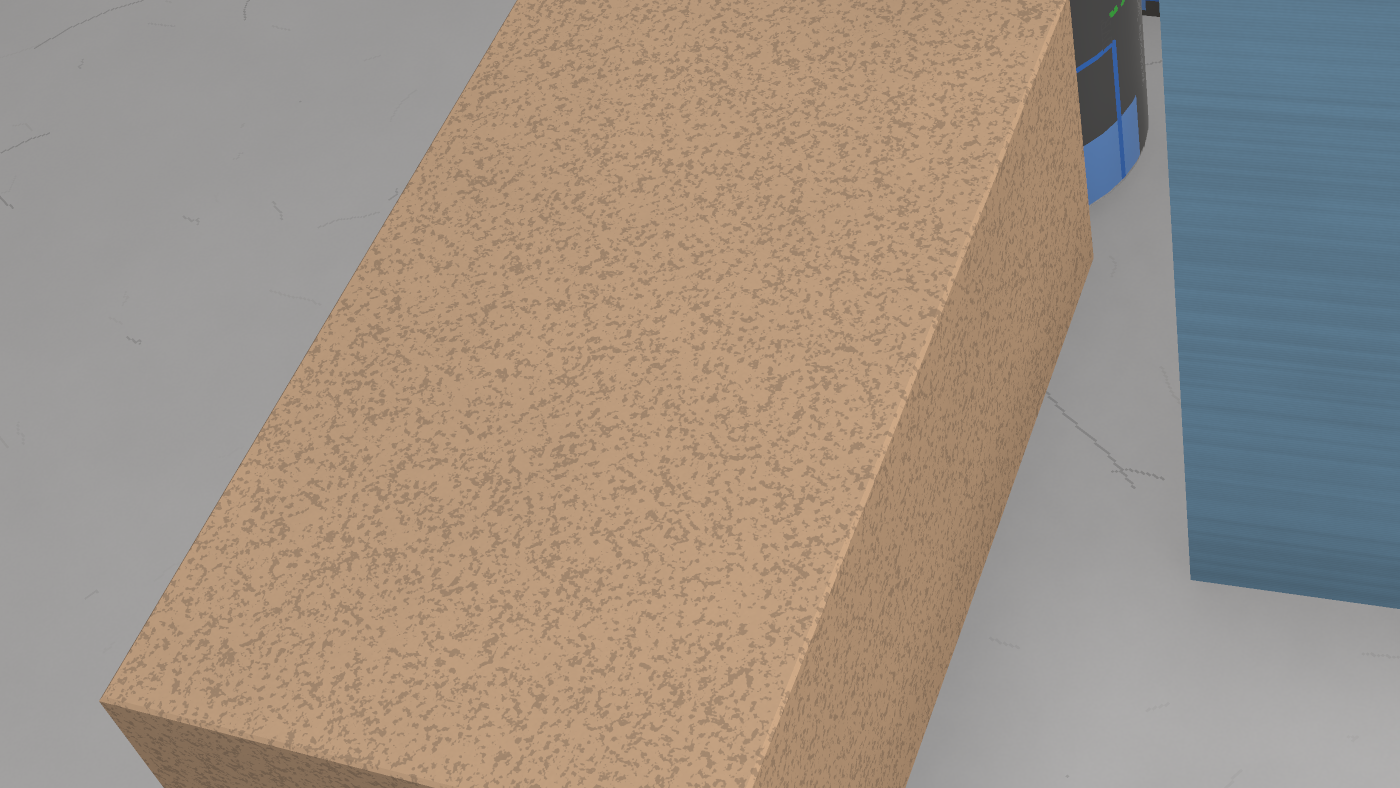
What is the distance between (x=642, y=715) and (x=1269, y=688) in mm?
155

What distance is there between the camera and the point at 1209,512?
48.5cm

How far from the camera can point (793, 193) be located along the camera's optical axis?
482mm

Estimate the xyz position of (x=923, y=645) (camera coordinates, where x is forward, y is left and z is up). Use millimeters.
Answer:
(482, -47, -53)

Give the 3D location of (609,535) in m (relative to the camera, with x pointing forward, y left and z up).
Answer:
(0.433, 0.017, -0.027)

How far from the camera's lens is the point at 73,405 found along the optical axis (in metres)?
0.61

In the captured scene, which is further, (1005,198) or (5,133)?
(5,133)

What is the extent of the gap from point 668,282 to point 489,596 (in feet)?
0.27

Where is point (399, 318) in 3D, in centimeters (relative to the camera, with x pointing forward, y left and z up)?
(48.1, 6.4, 1.6)

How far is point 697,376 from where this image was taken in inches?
17.88

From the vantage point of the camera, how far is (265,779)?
0.43 meters

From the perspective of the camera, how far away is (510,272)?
0.48 meters

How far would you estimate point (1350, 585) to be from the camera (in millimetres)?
490

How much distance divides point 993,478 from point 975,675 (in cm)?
4.5

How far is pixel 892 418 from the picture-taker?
0.44 meters

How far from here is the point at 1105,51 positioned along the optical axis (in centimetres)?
54.5

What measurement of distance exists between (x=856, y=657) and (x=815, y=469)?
0.123ft

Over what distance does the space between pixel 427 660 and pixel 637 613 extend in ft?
0.13

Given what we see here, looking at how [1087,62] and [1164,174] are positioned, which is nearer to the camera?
[1087,62]

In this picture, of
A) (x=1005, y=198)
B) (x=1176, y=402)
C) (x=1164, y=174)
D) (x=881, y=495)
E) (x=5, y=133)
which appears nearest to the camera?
(x=881, y=495)

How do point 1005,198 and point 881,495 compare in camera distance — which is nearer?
point 881,495

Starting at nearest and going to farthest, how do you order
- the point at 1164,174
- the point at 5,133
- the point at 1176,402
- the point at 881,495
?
the point at 881,495, the point at 1176,402, the point at 1164,174, the point at 5,133

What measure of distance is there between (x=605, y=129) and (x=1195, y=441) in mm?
146
